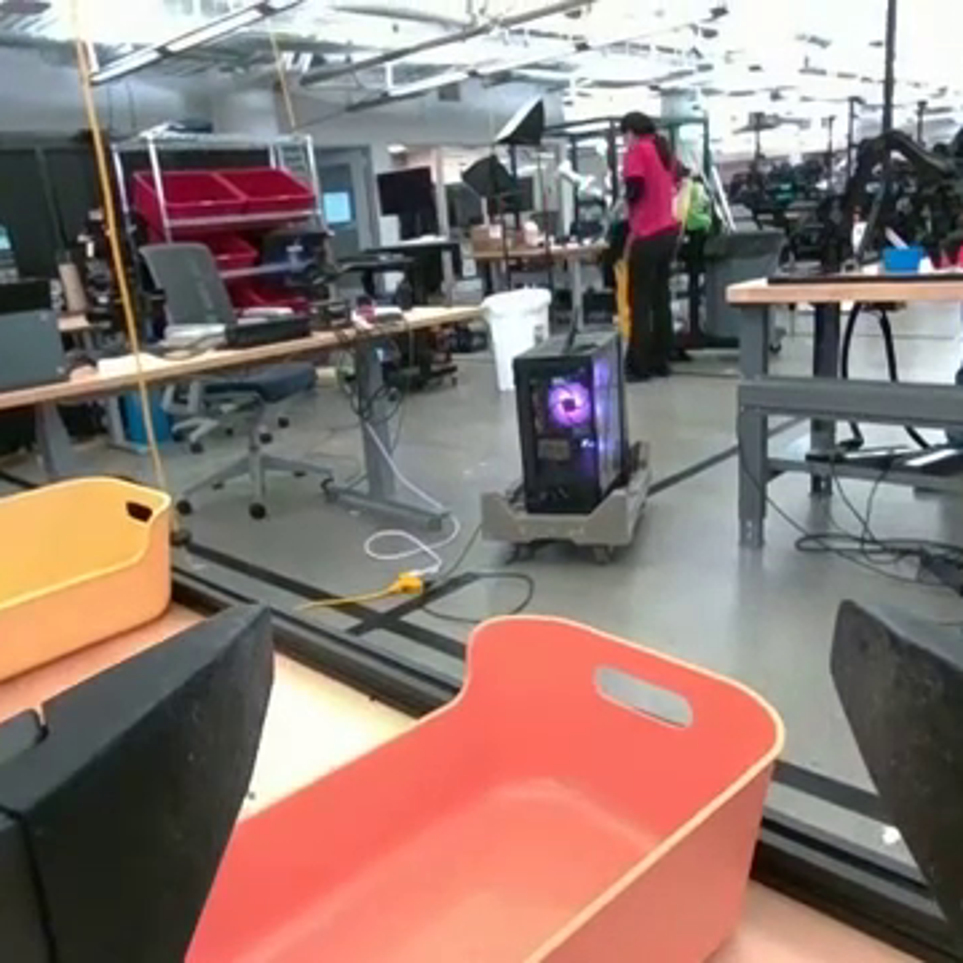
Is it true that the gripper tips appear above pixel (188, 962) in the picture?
Yes.
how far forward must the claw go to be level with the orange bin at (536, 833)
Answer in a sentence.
In the pointing direction, the distance still to close between the jaws and the orange bin at (536, 833) is 7.3 inches.
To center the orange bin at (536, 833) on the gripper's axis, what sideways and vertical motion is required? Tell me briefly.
It's 0.7 inches to the right and 7.9 inches down.
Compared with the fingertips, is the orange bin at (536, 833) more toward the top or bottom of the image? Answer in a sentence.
The orange bin at (536, 833) is nearer the bottom of the image than the fingertips.
